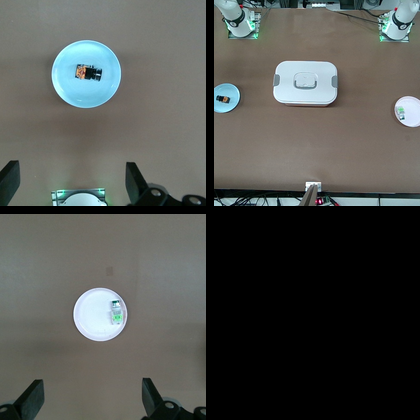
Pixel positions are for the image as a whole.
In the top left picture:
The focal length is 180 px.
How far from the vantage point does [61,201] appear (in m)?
0.663

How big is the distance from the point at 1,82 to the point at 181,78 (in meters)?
0.508

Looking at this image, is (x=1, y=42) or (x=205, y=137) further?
(x=205, y=137)

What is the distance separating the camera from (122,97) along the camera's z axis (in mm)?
538

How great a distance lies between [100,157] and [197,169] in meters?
0.361

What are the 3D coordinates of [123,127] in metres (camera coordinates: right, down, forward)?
(0.063, 0.077, 0.577)

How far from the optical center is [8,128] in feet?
1.723

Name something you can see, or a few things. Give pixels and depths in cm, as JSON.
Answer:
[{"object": "switch", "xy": [87, 73], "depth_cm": 46.9}]

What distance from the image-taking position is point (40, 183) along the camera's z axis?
0.619 metres

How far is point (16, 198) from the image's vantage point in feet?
2.073

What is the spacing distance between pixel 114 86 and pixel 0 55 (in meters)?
0.316

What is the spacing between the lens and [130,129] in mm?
584

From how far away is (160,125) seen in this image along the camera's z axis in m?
0.592

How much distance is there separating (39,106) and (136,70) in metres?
0.295

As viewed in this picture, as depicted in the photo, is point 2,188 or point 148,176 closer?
point 2,188

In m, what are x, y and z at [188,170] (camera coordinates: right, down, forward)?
(0.306, 0.242, 0.682)

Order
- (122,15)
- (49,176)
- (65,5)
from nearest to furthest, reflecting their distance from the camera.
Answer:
1. (65,5)
2. (122,15)
3. (49,176)

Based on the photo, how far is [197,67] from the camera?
0.535 m
